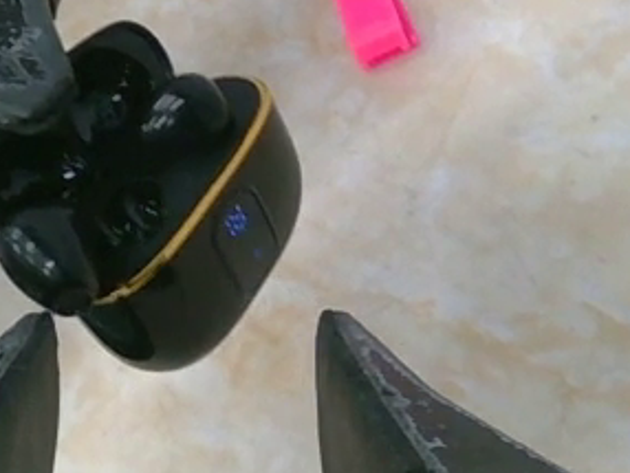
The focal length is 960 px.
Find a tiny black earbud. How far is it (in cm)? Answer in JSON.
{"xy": [40, 251], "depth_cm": 15.4}
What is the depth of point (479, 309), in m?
0.358
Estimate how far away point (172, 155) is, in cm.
16.5
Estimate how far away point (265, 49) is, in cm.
48.0
